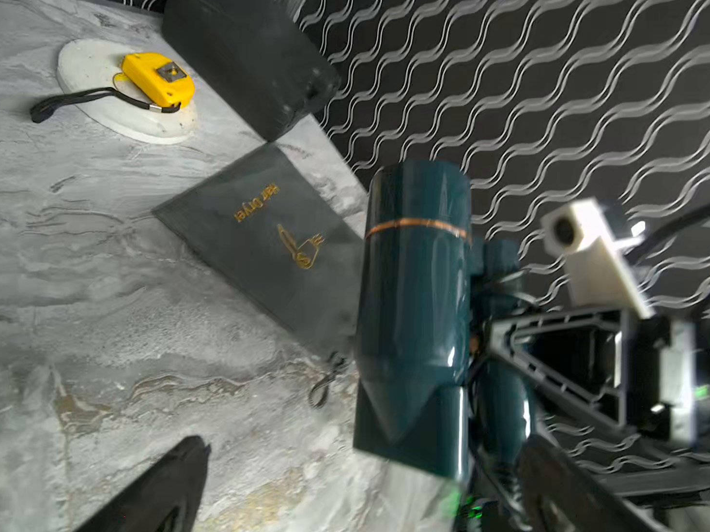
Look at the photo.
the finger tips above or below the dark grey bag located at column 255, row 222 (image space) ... Below
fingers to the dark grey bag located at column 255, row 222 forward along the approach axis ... 31 cm
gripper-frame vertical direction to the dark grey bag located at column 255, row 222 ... Down
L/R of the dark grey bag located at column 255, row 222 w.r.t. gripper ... Left
